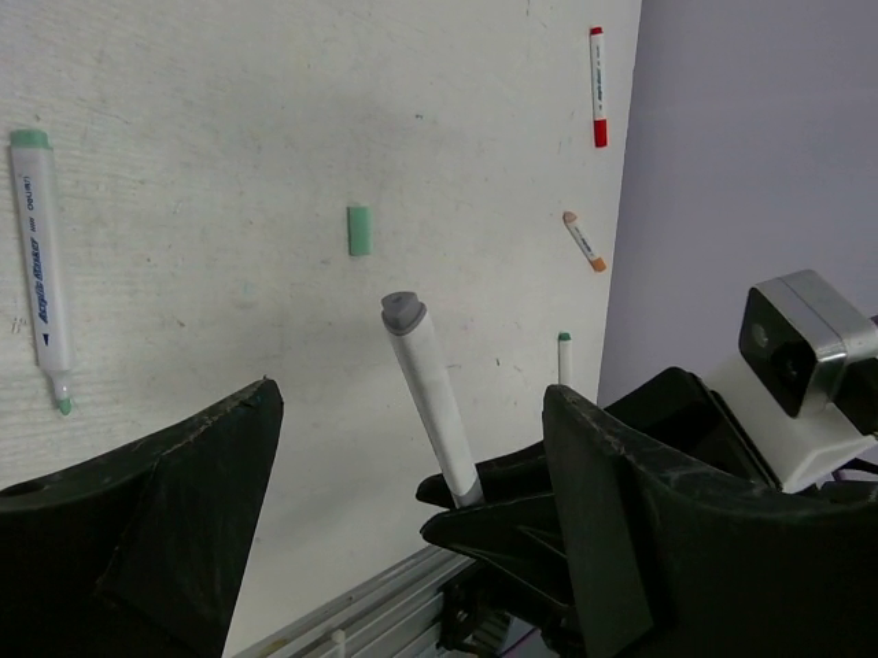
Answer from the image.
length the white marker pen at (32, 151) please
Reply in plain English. Roughly 4.5 inches at its longest.
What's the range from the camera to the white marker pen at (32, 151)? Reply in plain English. Estimated at 7.8 inches.
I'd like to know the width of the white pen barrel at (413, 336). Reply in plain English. I'd put it at 0.5 inches.
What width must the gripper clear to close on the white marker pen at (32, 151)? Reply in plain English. I'd estimate 0.5 inches.
